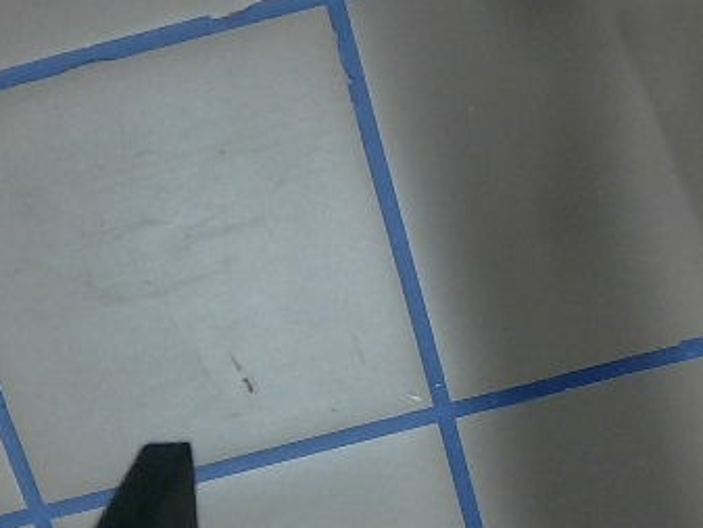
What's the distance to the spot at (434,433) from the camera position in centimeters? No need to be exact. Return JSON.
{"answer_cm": 55}
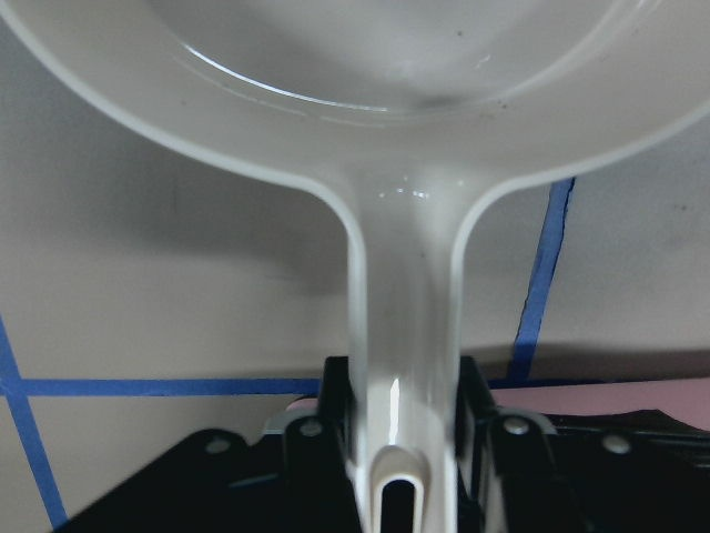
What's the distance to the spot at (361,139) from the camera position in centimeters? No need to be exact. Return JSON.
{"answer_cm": 17}
